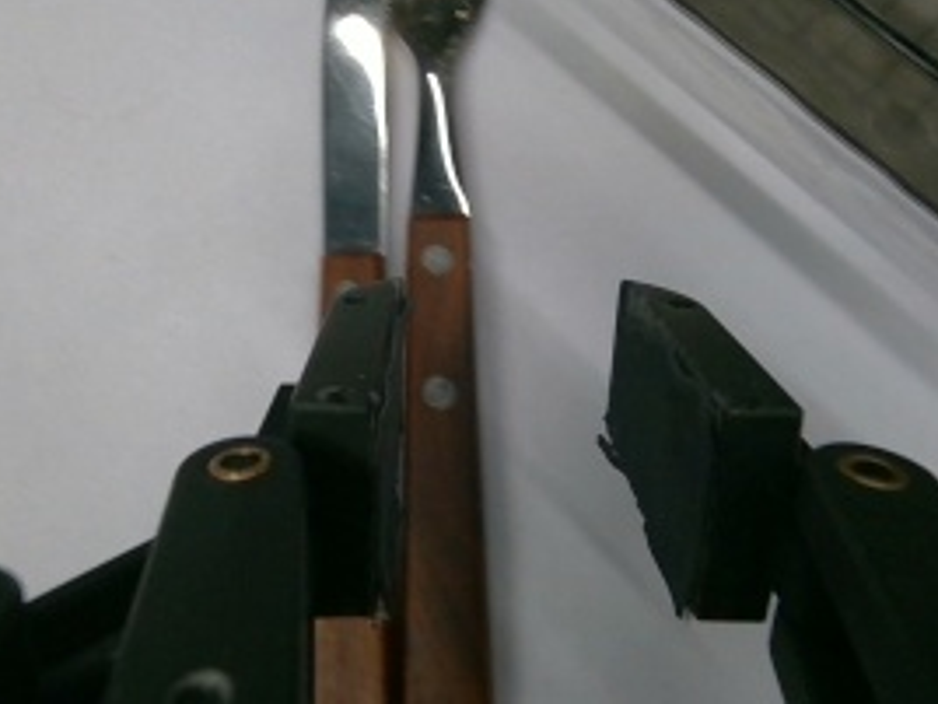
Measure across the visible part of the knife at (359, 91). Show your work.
Actual size: about 1.4 cm
Edge pixels: (323, 91), (383, 91)
Apparent size = 383 - 323 = 60 px
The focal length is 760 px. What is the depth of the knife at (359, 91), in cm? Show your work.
Distance = focal length * actual size / apparent size = 760 * 1.4 / 60 = 17.7 cm
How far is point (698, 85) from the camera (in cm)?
17.1
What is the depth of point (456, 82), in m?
0.174
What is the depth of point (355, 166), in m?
0.166
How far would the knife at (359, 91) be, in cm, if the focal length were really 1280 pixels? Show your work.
Distance = focal length * actual size / apparent size = 1280 * 1.4 / 60 = 29.9 cm
